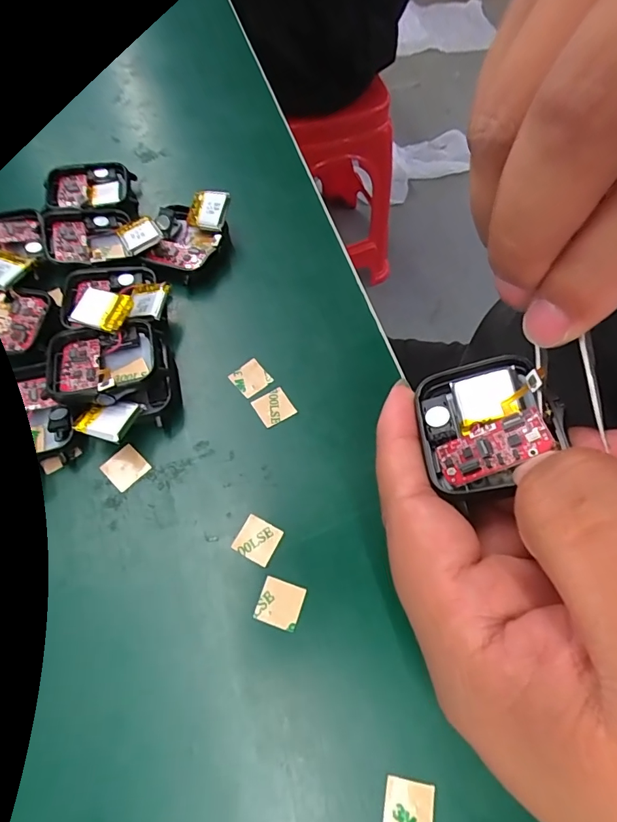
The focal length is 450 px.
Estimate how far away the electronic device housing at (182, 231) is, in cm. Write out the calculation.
Edges: (207, 190), (185, 272)
Physical size: about 4.4 cm
Apparent size = sqrt((207 - 185)^2 + (272 - 190)^2) = 85 px
Distance = focal length * physical size / apparent size = 450 * 4.4 / 85 = 23.3 cm
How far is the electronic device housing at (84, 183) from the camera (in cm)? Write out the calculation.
Edges: (44, 186), (136, 182)
Physical size: about 5.1 cm
Apparent size = sqrt((136 - 44)^2 + (186 - 182)^2) = 92 px
Distance = focal length * physical size / apparent size = 450 * 5.1 / 92 = 24.9 cm
